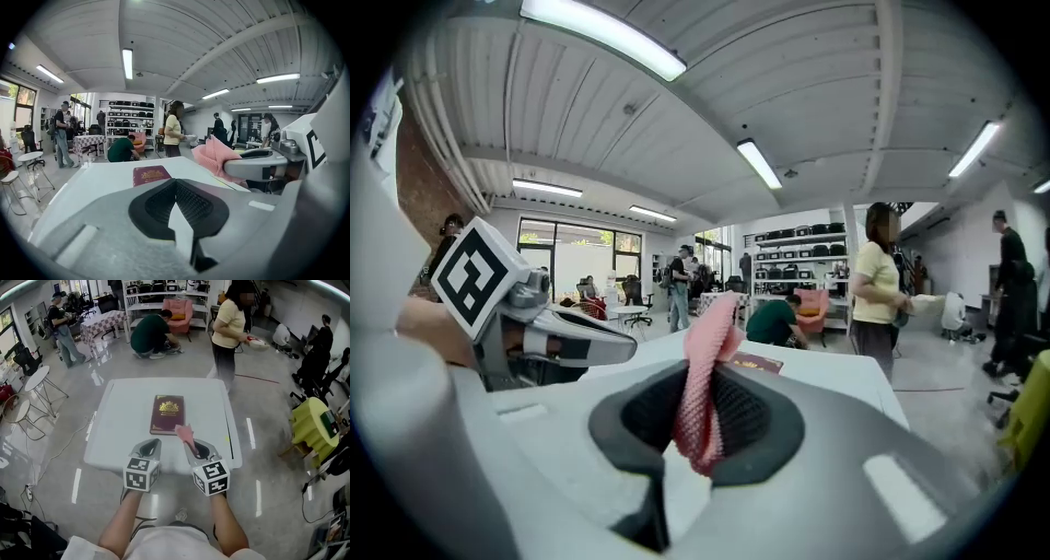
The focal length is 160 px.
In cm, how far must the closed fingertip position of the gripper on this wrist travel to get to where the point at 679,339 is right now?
63.4

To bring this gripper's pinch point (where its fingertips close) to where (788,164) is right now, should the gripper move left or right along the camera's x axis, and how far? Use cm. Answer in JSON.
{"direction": "right", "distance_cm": 144.9}

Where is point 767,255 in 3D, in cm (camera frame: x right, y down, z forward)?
(151.7, -52.7, 354.1)

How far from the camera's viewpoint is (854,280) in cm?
259.0

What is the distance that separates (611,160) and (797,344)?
392.7 centimetres

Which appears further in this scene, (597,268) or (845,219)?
(597,268)

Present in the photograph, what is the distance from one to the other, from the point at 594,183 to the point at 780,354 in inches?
136.51

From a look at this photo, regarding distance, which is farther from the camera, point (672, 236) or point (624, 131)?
point (672, 236)

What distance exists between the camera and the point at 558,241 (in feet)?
11.43

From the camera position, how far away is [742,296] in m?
2.91

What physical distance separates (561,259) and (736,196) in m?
4.67

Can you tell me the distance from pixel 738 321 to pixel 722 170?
121.64 inches

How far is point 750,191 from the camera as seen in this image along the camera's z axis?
3207mm

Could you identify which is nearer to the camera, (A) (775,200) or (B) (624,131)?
(B) (624,131)

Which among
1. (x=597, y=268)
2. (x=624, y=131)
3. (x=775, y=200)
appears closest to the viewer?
(x=624, y=131)

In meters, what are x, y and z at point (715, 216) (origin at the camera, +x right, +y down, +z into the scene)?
(0.445, -1.834, 4.722)

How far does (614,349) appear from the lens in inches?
5.56

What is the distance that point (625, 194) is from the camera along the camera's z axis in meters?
3.28

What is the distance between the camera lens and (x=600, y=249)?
4.39 metres

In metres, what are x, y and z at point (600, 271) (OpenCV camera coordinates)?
(-2.936, -0.235, 4.371)

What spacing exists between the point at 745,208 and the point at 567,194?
4.34 metres

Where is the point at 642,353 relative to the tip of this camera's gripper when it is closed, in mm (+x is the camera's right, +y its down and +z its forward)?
(-204, 219, 444)

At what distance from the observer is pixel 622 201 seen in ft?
11.70

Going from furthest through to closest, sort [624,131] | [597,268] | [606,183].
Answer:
[597,268] > [606,183] > [624,131]

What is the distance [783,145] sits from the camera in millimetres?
1823

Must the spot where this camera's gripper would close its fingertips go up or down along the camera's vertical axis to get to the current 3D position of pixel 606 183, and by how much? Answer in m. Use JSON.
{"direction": "up", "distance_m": 1.751}

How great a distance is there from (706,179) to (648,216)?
2.38m
